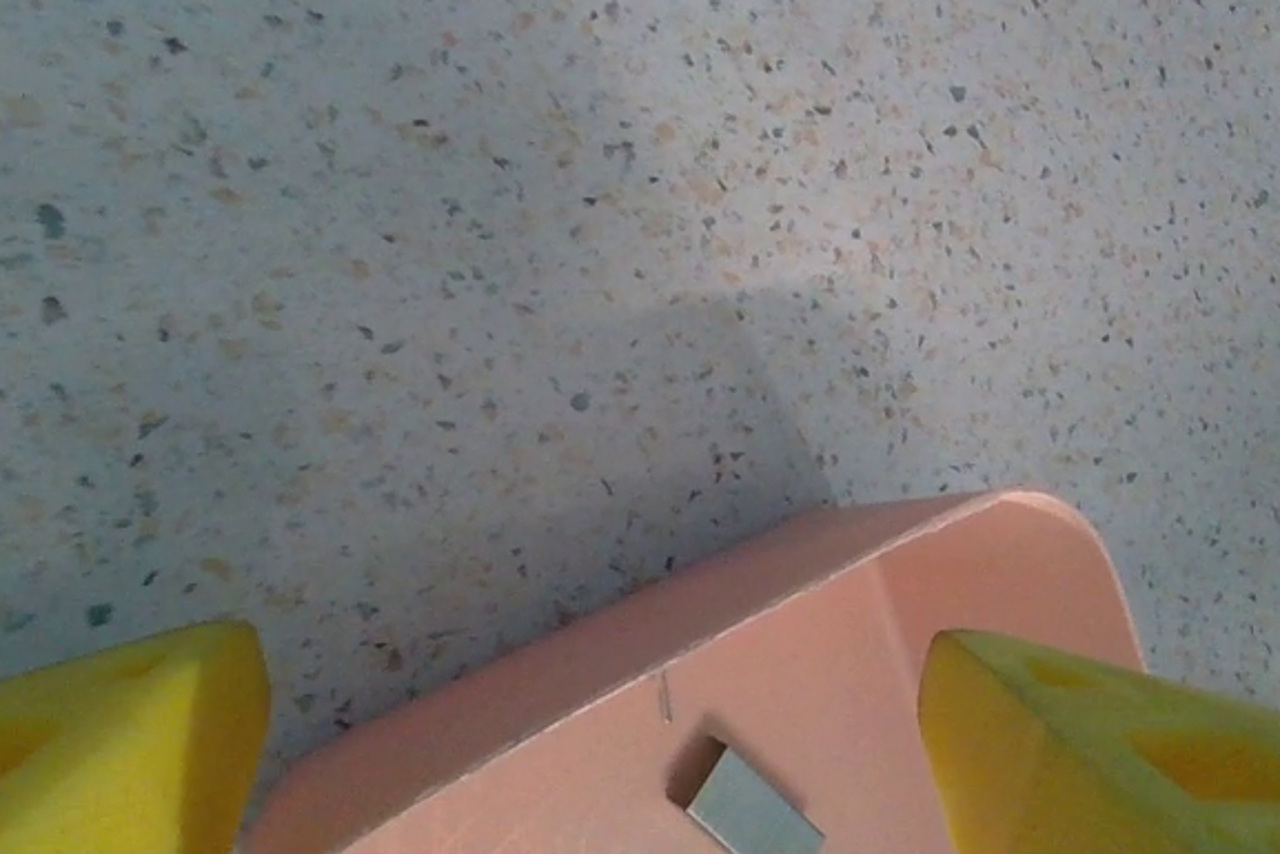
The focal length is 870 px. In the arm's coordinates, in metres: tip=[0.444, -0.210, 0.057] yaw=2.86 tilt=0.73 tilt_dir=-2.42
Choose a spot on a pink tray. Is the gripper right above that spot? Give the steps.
Pink tray: pixel (526, 779)
Where the gripper would land: (471, 614)
Offset right in the image ≈ 0.008 m
Offset up in the image ≈ -0.025 m
Image right, in the arm's axes = (cos(yaw), sin(yaw)) = (cos(2.86), sin(2.86)) = (-0.961, 0.278)
Image up, in the arm's axes = (-sin(yaw), cos(yaw)) = (-0.278, -0.961)
Move = offset right * image right + offset up * image up = 0.008 * (-0.961, 0.278) + (-0.025) * (-0.278, -0.961) = (-0.001, 0.026) m
Target = tip + move = (0.444, -0.210) + (-0.001, 0.026) = (0.443, -0.184) m
Length of the move = sqrt((-0.001)^2 + 0.026^2) = 0.026 m
Lined up (within 0.02 m)? 0.026 >= 0.02, so no
